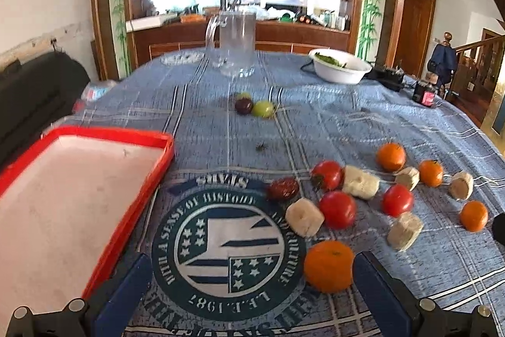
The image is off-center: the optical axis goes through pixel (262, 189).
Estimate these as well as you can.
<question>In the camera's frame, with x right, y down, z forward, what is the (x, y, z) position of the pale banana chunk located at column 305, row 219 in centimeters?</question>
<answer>(4.0, 2.7, 17.3)</answer>
